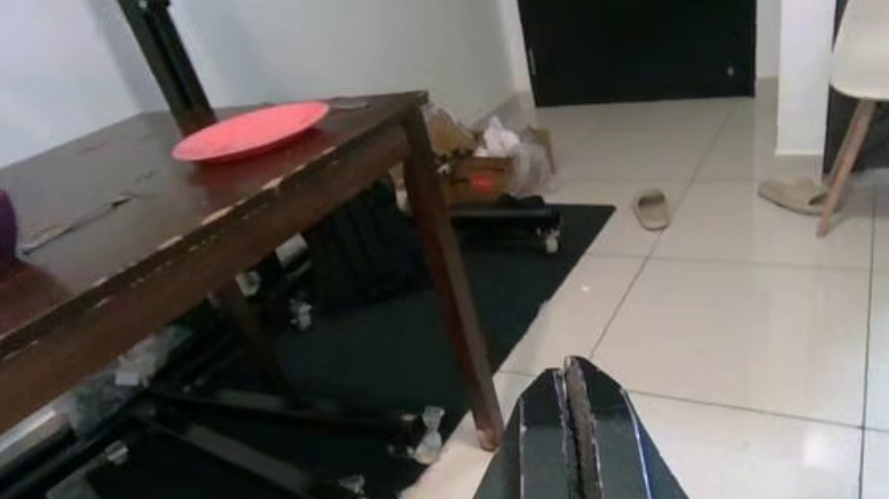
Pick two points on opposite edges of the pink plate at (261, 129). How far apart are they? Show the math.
Actual size ≈ 19.6 cm
Edge pixels: (174, 155), (327, 111)
Apparent size = √((327 − 174)² + (155 − 111)²) = 159 px
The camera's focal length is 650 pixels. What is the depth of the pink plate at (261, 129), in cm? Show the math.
Distance from the camera = focal length × actual size ÷ apparent size = 650 × 19.6 ÷ 159 = 80.1 cm
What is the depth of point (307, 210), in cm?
71.9
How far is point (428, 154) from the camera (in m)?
0.903
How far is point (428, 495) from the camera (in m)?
1.124
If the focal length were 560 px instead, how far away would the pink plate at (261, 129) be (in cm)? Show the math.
Distance from the camera = focal length × actual size ÷ apparent size = 560 × 19.6 ÷ 159 = 69.0 cm
